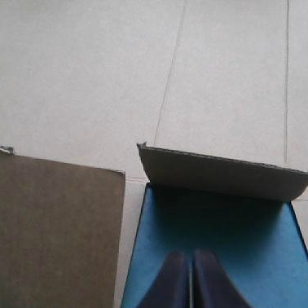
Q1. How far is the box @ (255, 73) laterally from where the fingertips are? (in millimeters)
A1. right 60 millimeters

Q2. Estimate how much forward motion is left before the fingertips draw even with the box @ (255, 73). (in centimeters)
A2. roughly 25.4 centimeters

